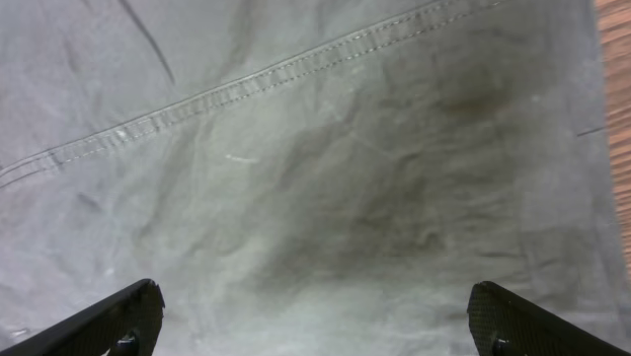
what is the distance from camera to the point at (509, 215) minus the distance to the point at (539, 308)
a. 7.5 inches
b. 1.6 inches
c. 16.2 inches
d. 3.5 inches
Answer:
d
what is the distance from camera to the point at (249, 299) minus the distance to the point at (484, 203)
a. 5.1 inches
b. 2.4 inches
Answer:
b
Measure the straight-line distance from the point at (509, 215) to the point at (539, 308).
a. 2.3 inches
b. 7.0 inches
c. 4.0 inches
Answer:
c
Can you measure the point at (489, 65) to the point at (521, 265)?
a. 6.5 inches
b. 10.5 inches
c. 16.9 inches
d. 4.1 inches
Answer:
d
